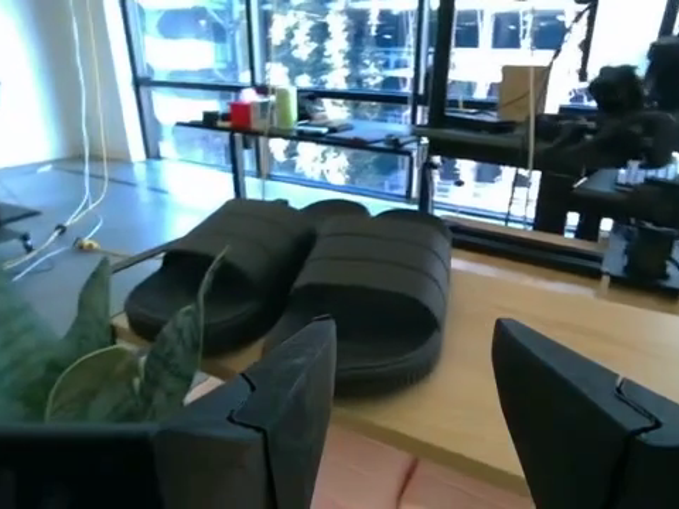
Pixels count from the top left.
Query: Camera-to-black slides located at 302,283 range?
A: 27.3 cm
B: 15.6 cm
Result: A
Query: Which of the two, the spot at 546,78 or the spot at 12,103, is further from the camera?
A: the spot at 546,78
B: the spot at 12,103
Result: B
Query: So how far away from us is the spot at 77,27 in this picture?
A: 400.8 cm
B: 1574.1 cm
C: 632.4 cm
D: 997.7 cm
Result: A
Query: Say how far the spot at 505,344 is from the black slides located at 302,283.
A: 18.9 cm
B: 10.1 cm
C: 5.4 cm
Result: A
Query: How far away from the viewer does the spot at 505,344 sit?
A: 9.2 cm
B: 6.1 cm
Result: A
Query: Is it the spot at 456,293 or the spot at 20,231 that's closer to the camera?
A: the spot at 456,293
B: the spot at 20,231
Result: A
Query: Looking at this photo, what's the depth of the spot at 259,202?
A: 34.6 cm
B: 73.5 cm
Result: A
